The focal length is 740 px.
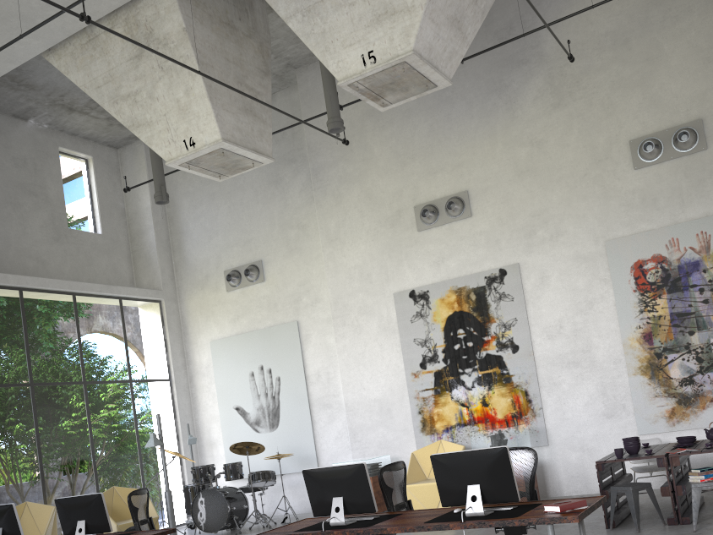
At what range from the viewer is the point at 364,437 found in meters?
13.4

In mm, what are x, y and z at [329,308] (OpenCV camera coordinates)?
(-539, 803, 14632)

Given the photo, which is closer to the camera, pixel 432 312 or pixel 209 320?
pixel 432 312

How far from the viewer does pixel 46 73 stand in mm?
13809

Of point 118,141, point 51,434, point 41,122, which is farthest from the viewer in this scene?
point 51,434

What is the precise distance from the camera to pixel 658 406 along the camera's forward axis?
35.8ft

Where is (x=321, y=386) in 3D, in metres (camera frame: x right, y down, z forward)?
(-0.69, 2.35, 14.53)

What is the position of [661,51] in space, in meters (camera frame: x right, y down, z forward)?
(4.55, -3.18, 11.57)

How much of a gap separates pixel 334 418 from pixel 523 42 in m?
7.46

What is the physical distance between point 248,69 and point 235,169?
58.2 inches

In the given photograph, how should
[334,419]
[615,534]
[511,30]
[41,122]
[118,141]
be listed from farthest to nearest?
[118,141] → [41,122] → [334,419] → [511,30] → [615,534]

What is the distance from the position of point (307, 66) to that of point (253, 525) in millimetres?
8853

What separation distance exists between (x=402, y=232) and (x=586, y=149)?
3.39 m

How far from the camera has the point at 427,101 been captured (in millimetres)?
13496

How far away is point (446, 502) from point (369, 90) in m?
5.87

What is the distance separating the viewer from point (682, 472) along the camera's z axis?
8.55 m

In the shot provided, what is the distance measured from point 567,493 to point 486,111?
6444 millimetres

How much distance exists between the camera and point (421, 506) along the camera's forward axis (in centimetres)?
1143

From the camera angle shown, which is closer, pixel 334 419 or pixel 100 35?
pixel 100 35

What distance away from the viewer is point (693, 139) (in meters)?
11.1

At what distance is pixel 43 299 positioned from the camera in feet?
109

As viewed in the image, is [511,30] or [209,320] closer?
[511,30]

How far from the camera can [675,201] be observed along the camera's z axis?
11194 millimetres
